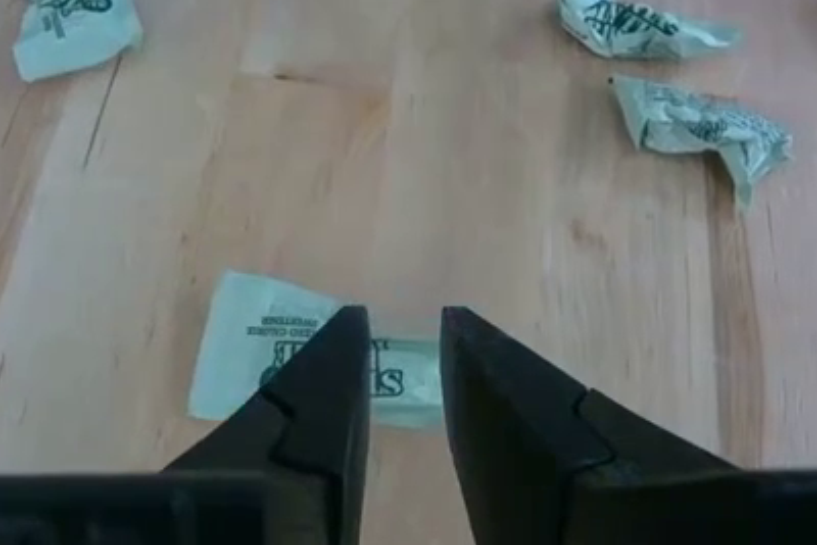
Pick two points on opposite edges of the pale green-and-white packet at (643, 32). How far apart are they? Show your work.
Real size ≈ 4.4 cm
Endpoints: (558, 2), (704, 54)
Apparent size = √((704 - 558)² + (54 - 2)²) = 155 px
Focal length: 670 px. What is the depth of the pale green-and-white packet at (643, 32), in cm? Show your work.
Depth = focal length × real size / apparent size = 670 × 4.4 / 155 = 19.0 cm
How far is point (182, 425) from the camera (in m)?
0.155
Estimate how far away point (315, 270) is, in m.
0.168
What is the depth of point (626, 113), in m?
0.178
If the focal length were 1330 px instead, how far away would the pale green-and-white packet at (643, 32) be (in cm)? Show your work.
Depth = focal length × real size / apparent size = 1330 × 4.4 / 155 = 37.8 cm
